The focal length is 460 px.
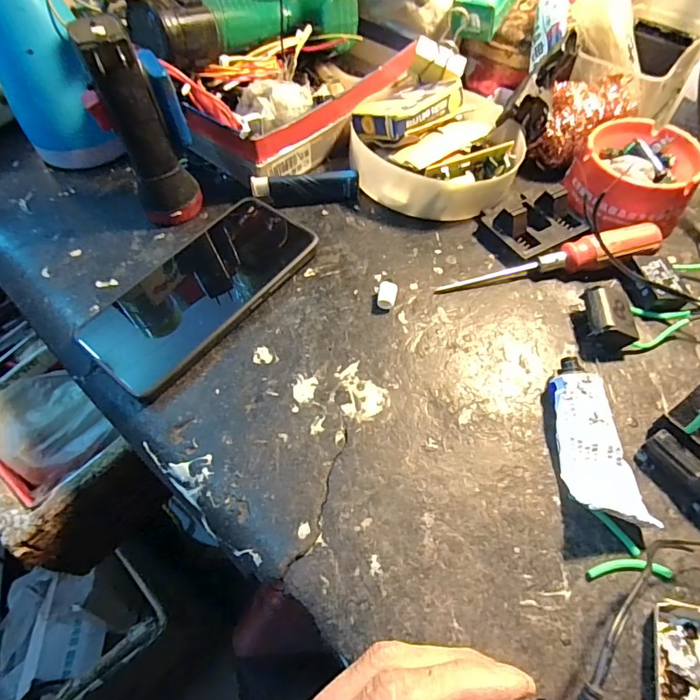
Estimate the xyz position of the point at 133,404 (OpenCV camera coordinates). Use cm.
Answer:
(-13.1, 3.3, 27.7)

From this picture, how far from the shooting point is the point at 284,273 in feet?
1.03

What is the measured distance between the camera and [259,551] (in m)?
0.23

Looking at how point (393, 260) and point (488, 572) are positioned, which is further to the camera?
point (393, 260)

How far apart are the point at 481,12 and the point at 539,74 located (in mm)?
72

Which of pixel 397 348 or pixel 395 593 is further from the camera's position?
pixel 397 348

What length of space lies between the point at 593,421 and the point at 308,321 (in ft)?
0.58

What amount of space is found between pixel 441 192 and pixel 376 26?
0.20 m

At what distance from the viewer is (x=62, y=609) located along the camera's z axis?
737 millimetres

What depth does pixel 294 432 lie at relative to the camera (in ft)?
0.85

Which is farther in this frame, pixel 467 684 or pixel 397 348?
pixel 397 348

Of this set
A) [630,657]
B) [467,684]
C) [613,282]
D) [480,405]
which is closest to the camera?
[467,684]

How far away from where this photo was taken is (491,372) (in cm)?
27.9

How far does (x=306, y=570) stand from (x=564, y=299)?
234 millimetres

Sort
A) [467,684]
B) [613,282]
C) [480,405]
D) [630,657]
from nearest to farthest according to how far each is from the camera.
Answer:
1. [467,684]
2. [630,657]
3. [480,405]
4. [613,282]

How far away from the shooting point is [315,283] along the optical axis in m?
0.32

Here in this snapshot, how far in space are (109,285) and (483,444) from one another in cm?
27.6

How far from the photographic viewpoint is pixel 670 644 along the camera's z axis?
205 mm

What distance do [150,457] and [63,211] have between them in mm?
232

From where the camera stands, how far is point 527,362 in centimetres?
28.2

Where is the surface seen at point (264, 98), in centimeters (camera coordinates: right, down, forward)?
(-6.2, -18.1, 32.8)

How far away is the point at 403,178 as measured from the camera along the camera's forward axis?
0.33m

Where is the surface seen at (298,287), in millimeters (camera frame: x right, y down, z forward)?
(-35, -43, 316)
